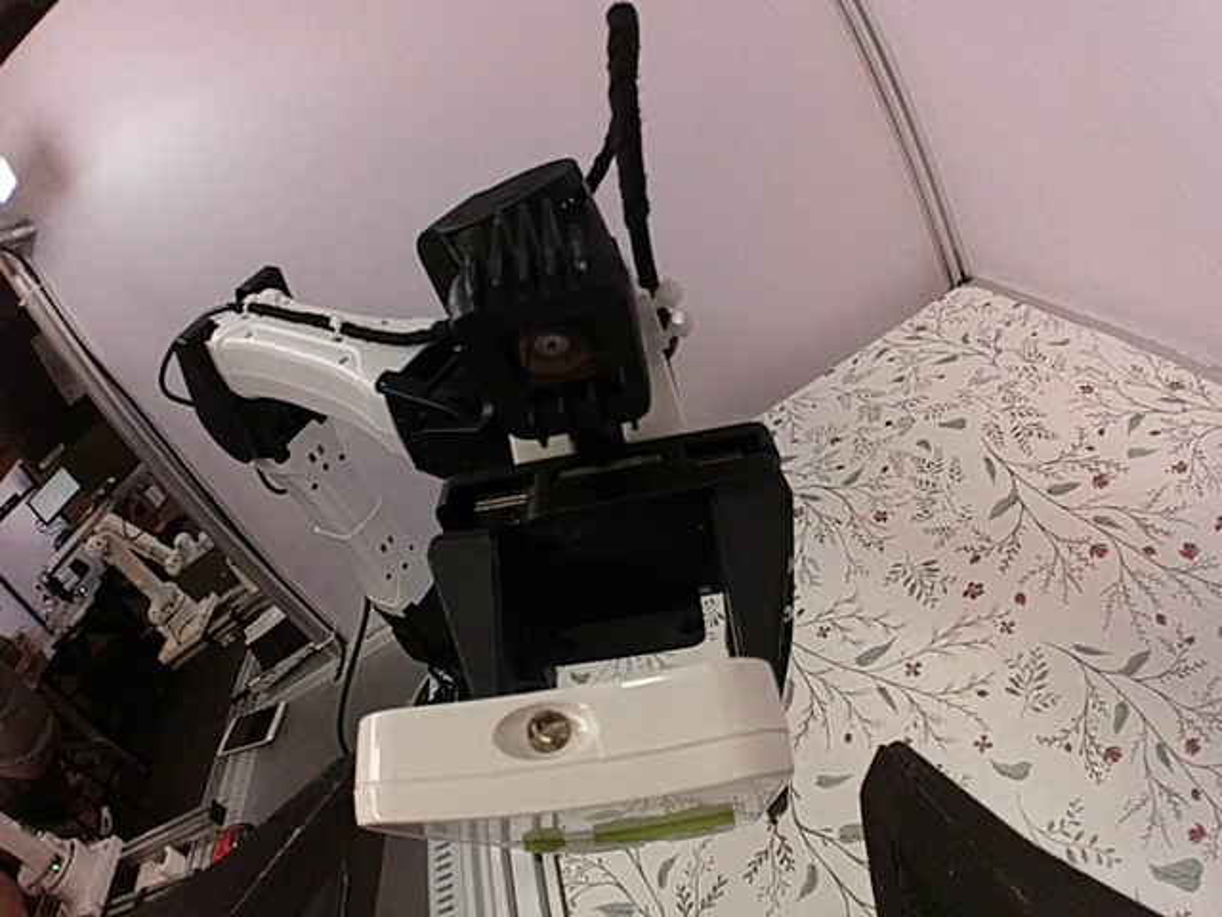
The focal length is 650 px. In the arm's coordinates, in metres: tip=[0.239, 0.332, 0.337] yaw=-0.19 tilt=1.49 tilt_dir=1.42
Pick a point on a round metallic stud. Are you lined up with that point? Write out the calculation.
Round metallic stud: at (556, 726)
Spot straight below the gripper: below the picture
Gap right in the picture ≈ 0.007 m
Gap up in the picture ≈ -0.009 m (measured parallel to the ground, though from here the point appears above the landing spot)
Picture right, in the arm's axes = (cos(yaw), sin(yaw)) = (cos(-0.19), sin(-0.19)) = (0.982, -0.189)
Picture up, in the arm's axes = (-sin(yaw), cos(yaw)) = (0.189, 0.982)
Move = gap right × picture right + gap up × picture up = 0.007 × (0.982, -0.189) + (-0.009) × (0.189, 0.982) = (0.005, -0.010) m
Target = tip + move = (0.239, 0.332) + (0.005, -0.010) = (0.244, 0.322) m
Distance to move = √(0.005² + (-0.010)²) = 0.011 m
Lined up (within 0.02 m)? 0.011 < 0.02, so yes
